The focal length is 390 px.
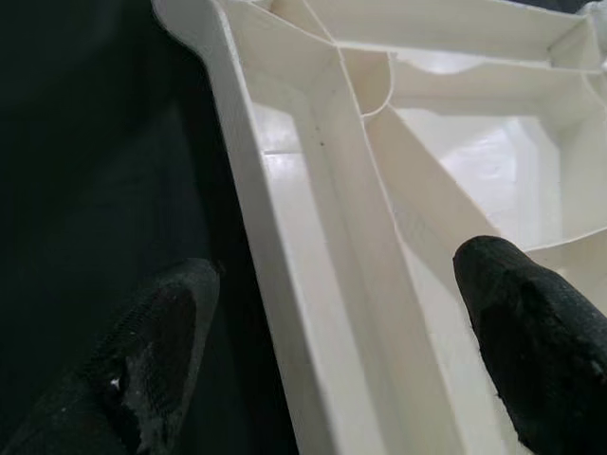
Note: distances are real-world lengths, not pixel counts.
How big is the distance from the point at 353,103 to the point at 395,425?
0.14 meters

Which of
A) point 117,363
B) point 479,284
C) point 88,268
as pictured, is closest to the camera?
point 117,363

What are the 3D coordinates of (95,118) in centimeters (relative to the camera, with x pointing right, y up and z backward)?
(-9.1, 4.5, -16.7)

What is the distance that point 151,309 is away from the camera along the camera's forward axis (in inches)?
2.80

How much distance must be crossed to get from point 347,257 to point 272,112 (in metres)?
0.08

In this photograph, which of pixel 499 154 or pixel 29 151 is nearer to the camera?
pixel 29 151

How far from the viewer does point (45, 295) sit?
0.13 meters

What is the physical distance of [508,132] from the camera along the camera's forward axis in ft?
0.88

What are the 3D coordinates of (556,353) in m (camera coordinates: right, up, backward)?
(0.041, -0.021, -0.062)

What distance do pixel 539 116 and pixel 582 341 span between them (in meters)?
0.29

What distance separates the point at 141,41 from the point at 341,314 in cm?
16.2

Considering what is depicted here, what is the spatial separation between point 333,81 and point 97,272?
131 millimetres

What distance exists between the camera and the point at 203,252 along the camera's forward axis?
16.4 centimetres

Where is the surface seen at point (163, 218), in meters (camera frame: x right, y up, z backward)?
(-0.060, 0.002, -0.164)

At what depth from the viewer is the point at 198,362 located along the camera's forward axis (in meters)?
0.09

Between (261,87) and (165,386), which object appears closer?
(165,386)

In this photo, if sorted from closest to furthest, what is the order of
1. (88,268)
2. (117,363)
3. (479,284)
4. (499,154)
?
1. (117,363)
2. (479,284)
3. (88,268)
4. (499,154)

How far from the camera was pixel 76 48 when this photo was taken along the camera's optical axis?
0.17 meters

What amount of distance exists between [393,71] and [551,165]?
0.16 meters

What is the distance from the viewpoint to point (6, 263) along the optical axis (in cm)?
13.2

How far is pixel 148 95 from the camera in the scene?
18.1 cm

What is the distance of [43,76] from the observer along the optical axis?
16.3 cm

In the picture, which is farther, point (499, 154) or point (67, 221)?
point (499, 154)
